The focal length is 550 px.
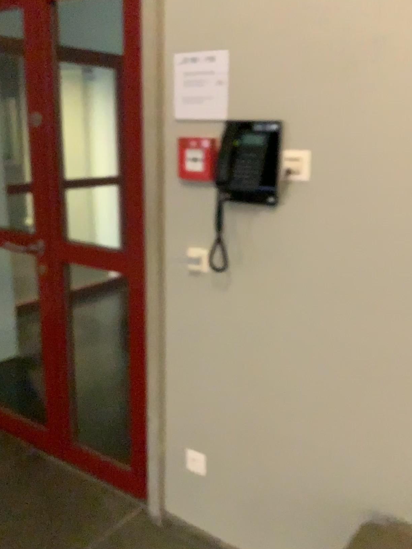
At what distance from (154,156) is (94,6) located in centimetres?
309

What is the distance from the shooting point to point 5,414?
3025 mm

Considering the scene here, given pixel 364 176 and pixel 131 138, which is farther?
pixel 131 138

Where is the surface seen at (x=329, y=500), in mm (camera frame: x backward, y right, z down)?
(-1804, 405, 741)

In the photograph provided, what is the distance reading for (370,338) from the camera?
161 cm

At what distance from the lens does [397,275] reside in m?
1.52

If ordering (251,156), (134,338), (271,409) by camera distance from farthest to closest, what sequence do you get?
1. (134,338)
2. (271,409)
3. (251,156)

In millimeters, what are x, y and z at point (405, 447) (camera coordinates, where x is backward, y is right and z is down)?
(-1605, 584, 506)

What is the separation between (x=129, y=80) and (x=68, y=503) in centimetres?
175

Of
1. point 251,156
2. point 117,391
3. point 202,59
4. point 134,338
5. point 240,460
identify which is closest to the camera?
point 251,156

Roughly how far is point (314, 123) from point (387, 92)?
0.22 metres

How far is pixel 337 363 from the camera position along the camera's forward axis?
1.68 meters

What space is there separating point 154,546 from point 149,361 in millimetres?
725

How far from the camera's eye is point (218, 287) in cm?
189

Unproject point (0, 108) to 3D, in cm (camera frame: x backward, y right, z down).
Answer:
(-343, -128, -103)

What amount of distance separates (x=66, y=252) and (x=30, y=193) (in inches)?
12.1

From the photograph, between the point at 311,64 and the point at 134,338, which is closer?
the point at 311,64

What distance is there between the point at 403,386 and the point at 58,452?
5.81 ft

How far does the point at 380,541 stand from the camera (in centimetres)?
157

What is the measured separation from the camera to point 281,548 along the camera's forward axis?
77.2 inches

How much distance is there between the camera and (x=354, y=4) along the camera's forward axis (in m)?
1.44

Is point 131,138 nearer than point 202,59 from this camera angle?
No

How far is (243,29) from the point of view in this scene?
164 cm
